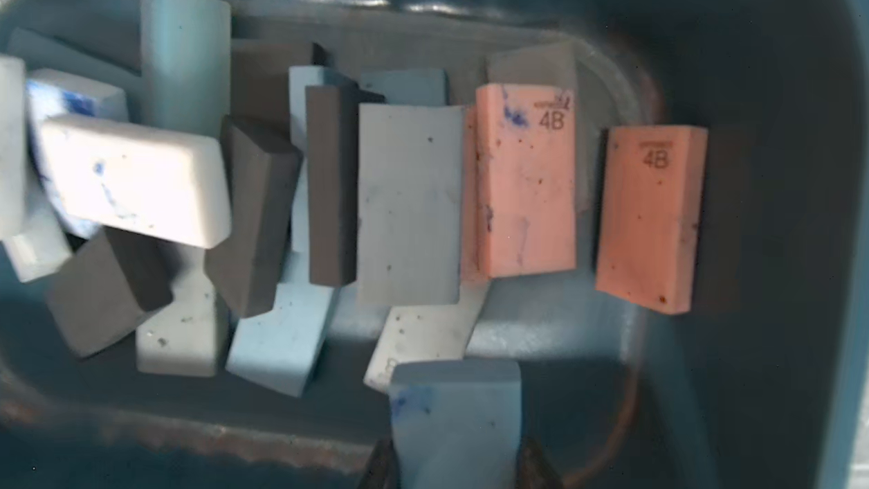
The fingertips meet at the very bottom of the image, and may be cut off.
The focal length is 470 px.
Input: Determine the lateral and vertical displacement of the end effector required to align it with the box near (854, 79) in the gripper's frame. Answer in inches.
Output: 2.5in to the right, then 2.8in up
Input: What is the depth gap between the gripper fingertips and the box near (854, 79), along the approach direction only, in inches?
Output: 0.5in
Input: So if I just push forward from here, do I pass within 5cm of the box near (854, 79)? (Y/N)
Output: N
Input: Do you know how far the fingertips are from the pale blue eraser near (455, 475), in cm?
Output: 0.8cm
